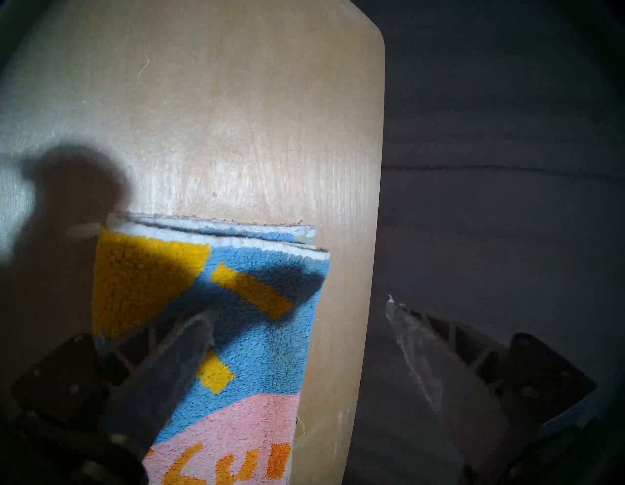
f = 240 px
Report the depth value at pixel (134, 138). Use cm.

10 centimeters

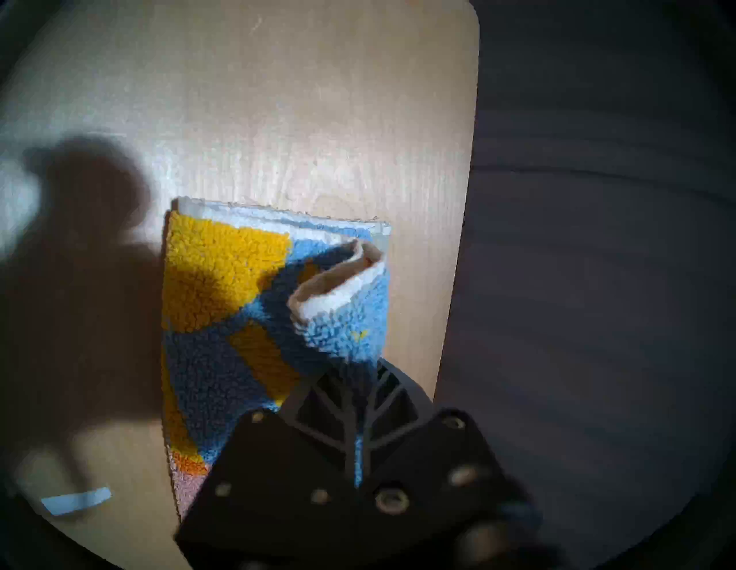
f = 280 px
Report the depth value at pixel (206, 91). Use cm.

11 centimeters

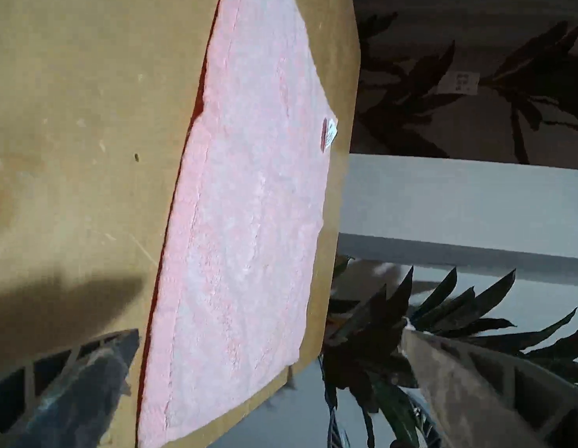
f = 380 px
Report the depth value at pixel (401, 59). Use cm.

126 centimeters

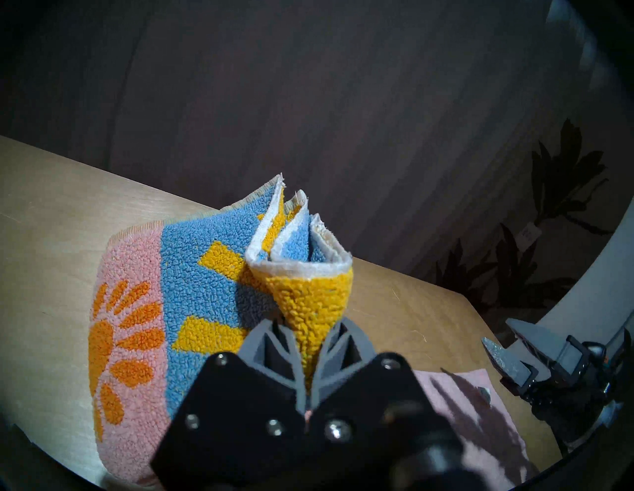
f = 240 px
Report the depth value at pixel (399, 260). Use cm.

124 centimeters

